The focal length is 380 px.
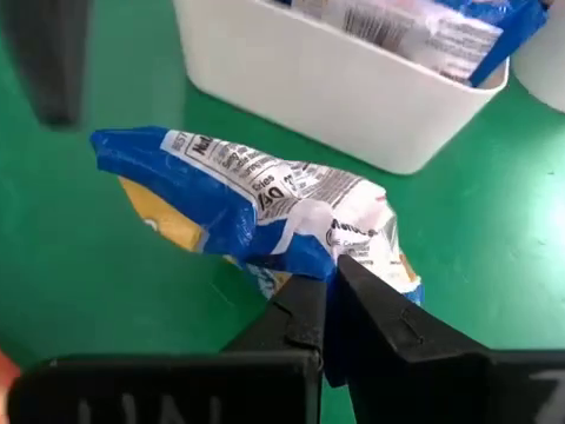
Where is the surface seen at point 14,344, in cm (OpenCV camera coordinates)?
(-11.0, 5.4, 16.3)

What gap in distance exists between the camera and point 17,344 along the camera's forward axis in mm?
163

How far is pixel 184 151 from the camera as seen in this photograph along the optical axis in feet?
0.388

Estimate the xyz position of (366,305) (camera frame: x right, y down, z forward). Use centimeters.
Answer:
(1.6, 1.8, 7.4)

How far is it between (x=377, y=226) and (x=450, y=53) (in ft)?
0.366

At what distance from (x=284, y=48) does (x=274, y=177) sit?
0.375ft

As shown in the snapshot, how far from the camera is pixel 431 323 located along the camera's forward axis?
6.7cm

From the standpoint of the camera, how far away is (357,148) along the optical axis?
0.790 feet

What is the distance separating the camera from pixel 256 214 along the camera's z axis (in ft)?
0.357

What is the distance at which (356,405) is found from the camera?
0.084 m

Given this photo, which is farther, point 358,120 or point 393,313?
point 358,120

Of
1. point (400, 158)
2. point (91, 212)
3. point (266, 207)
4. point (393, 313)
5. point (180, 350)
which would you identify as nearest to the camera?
point (393, 313)

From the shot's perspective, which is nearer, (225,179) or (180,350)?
(225,179)

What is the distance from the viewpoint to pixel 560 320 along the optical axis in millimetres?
213

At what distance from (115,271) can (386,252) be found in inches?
5.16

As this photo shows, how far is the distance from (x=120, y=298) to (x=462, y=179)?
220 mm

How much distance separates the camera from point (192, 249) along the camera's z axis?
0.116 meters
